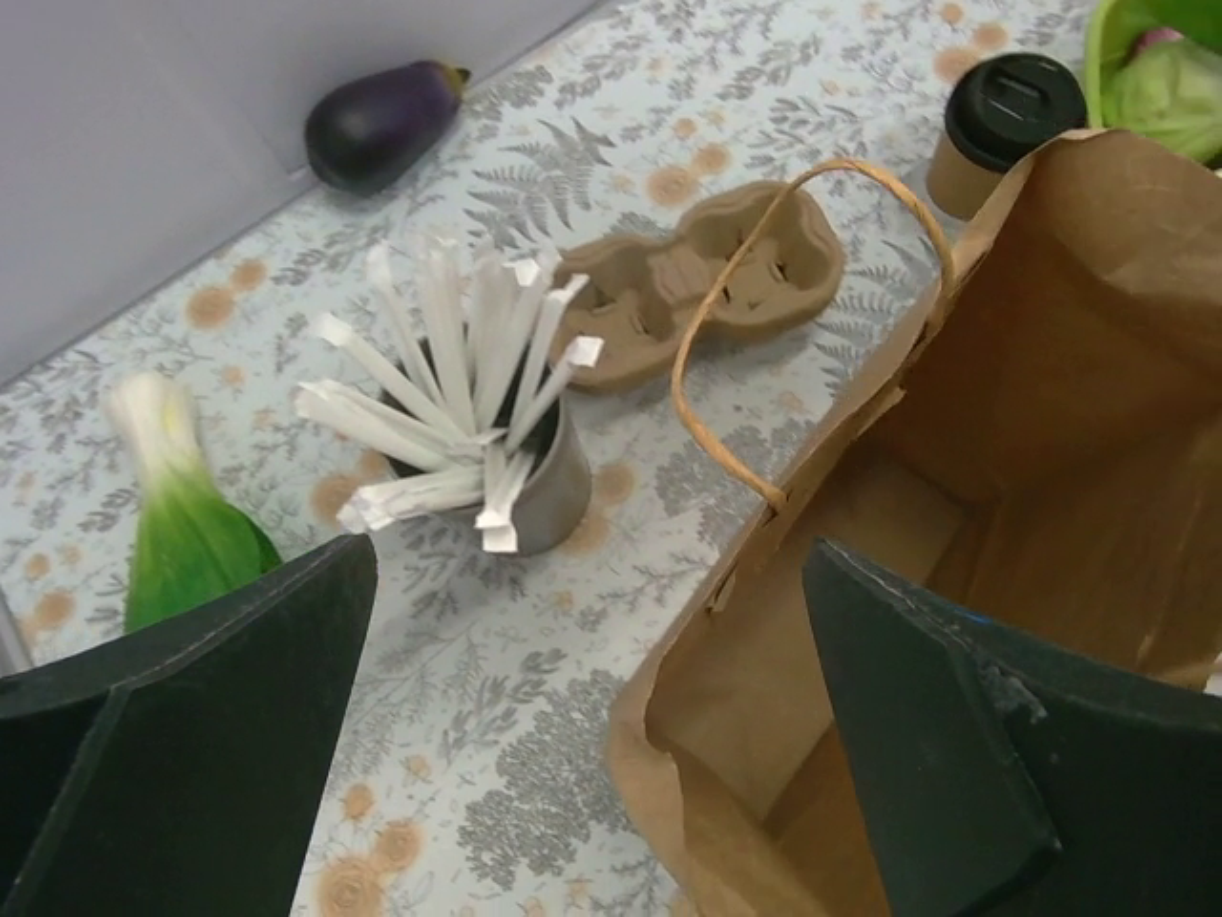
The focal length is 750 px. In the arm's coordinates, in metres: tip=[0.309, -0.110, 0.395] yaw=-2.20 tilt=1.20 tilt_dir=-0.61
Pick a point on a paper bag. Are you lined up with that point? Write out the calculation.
Paper bag: pixel (1020, 453)
Spot straight below the gripper: (627, 666)
Offset right in the picture ≈ 0.221 m
Offset up in the picture ≈ 0.105 m
Picture right, in the arm's axes = (cos(yaw), sin(yaw)) = (cos(-2.20), sin(-2.20)) = (-0.589, -0.808)
Picture up, in the arm's axes = (-sin(yaw), cos(yaw)) = (0.808, -0.589)
Move = offset right × picture right + offset up × picture up = 0.221 × (-0.589, -0.808) + 0.105 × (0.808, -0.589) = (-0.045, -0.240) m
New position = tip + move = (0.309, -0.110) + (-0.045, -0.240) = (0.264, -0.350) m
Distance to move = √((-0.045)² + (-0.240)²) = 0.244 m
Lined up (within 0.02 m)? 0.244 ≥ 0.02, so no
